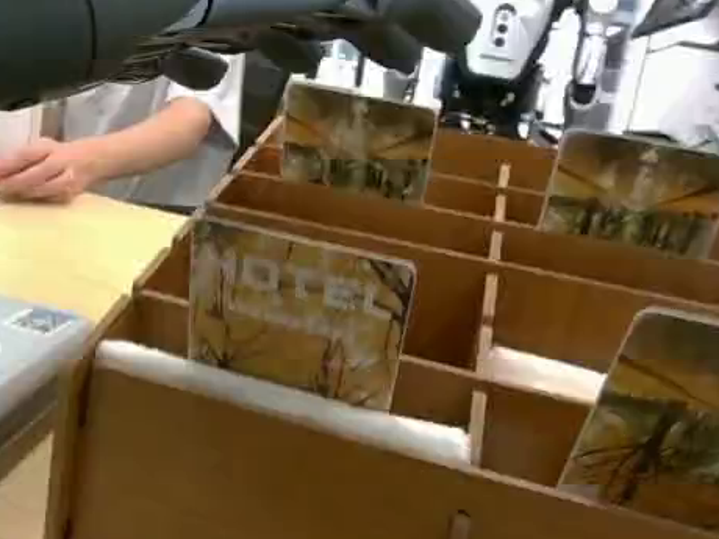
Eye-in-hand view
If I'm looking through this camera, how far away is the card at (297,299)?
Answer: I'd say 0.136 m.
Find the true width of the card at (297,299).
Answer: Close to 0.046 m.
